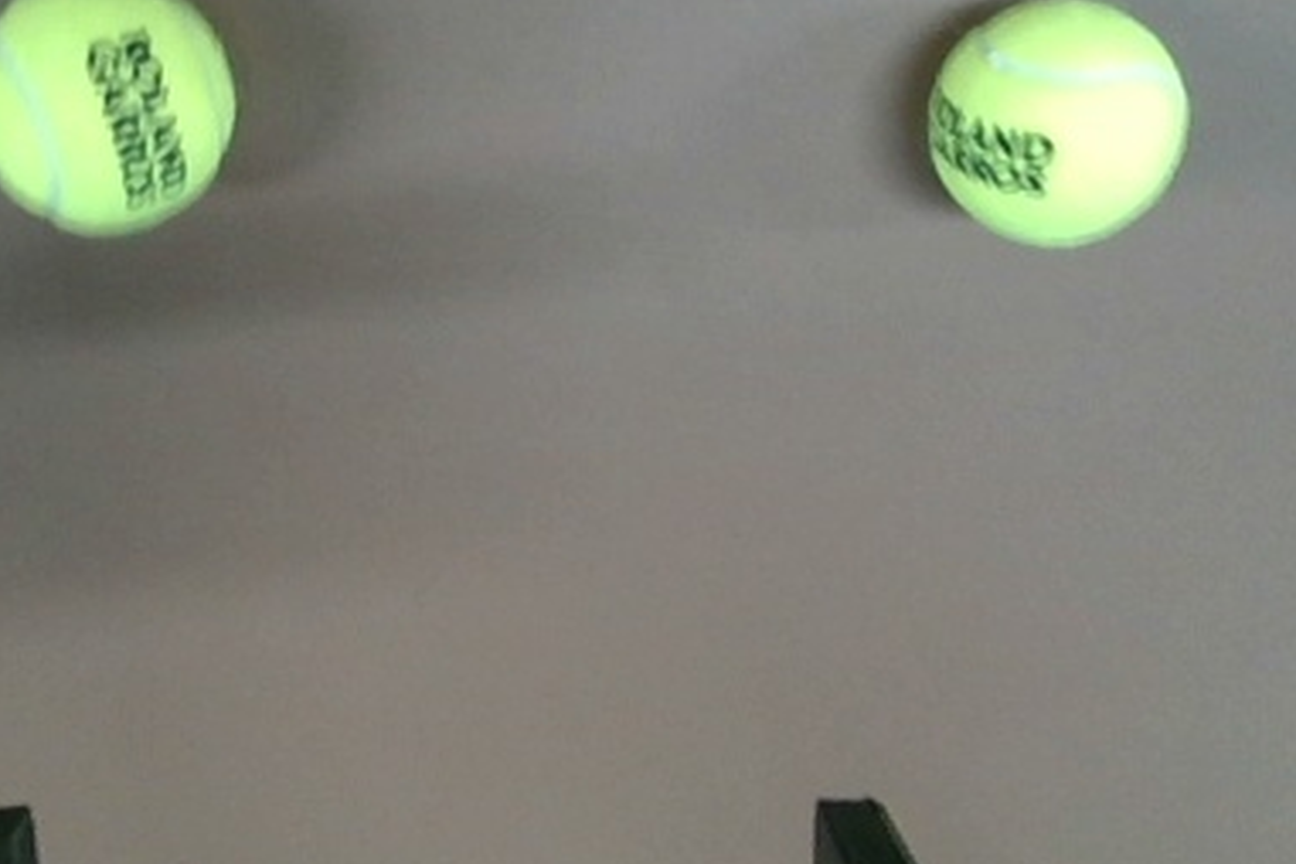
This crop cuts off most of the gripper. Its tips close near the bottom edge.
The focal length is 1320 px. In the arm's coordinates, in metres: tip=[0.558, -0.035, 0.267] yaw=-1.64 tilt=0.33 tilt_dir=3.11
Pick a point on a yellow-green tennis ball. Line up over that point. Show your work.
Yellow-green tennis ball: pixel (103, 86)
Going straight down, the gripper lands at: (457, 175)
Error right in the image ~ -0.088 m
Error up in the image ~ 0.042 m
Image right, in the arm's axes = (cos(yaw), sin(yaw)) = (cos(-1.64), sin(-1.64)) = (-0.069, -0.998)
Image up, in the arm's axes = (-sin(yaw), cos(yaw)) = (0.998, -0.069)
Move = error right * image right + error up * image up = -0.088 * (-0.069, -0.998) + 0.042 * (0.998, -0.069) = (0.048, 0.085) m
Target = tip + move = (0.558, -0.035) + (0.048, 0.085) = (0.606, 0.050) m
Length of the move = sqrt(0.048**2 + 0.085**2) = 0.098 m
Already lined up (within 0.02 m)? 0.098 >= 0.02, so no
